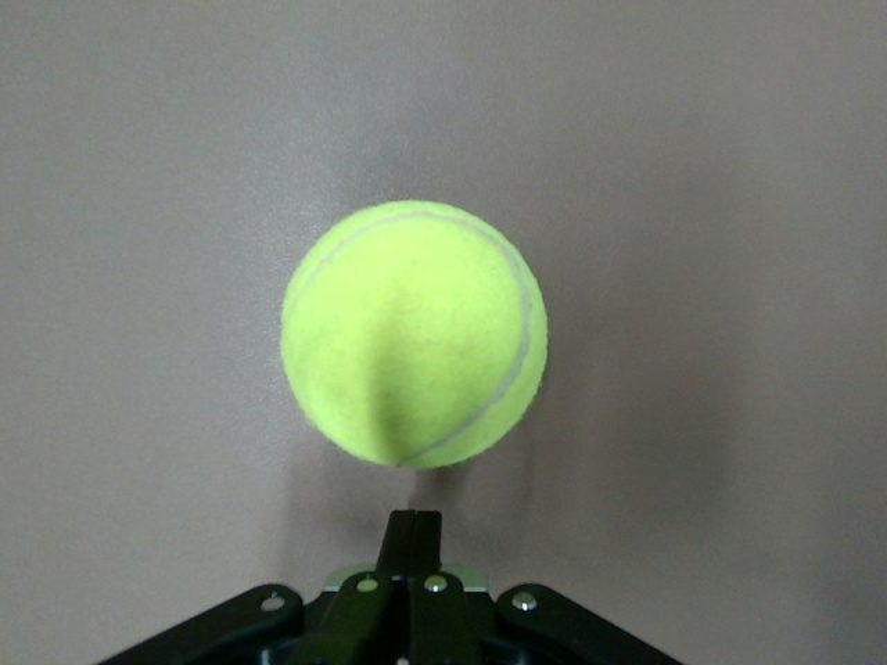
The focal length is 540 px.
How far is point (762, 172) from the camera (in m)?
0.161
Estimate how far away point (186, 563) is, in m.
0.165
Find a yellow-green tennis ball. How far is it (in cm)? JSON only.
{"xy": [413, 335], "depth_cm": 11.0}
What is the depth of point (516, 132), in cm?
15.9
